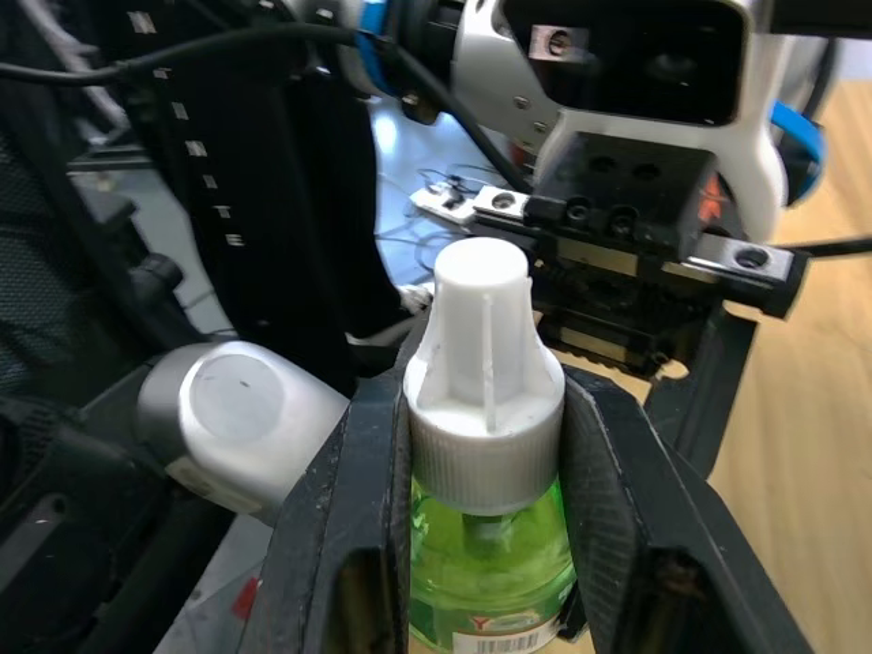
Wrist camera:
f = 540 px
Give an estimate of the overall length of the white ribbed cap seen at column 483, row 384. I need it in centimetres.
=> 4.5 centimetres
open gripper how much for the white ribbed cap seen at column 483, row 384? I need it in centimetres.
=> 2.6 centimetres
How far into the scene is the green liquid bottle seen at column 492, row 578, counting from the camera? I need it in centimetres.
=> 9.4 centimetres
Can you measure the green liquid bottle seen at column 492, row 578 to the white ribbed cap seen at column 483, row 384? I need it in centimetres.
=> 3.9 centimetres
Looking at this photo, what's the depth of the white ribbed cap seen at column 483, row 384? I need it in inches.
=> 3.1 inches
